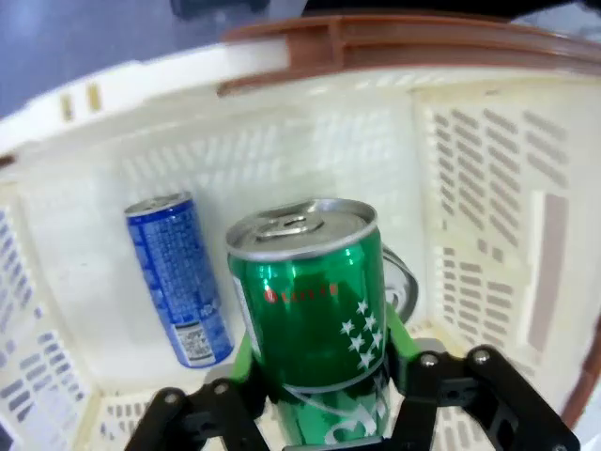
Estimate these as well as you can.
> What is the depth value of the green can at pixel (315, 324)? I need it in inches.
Approximately 3.9 in
> How distant is the spot at (216, 155) from the green can at pixel (315, 324)? I need it in inches.
Approximately 7.4 in
> please estimate depth for the spot at (527, 319)
I need it in inches.
Approximately 7.2 in
> what depth is the spot at (342, 110) at
I need it in inches.
Approximately 9.9 in
> Which one is less deep in the scene, the spot at (294, 359) or the spot at (87, 212)?
The spot at (294, 359)
> What is the depth value of the spot at (244, 194)? I need it in inches.
Approximately 10.3 in
> Does the camera see the spot at (520, 309) from a shorter distance than the spot at (216, 155)? Reply YES or NO.
YES
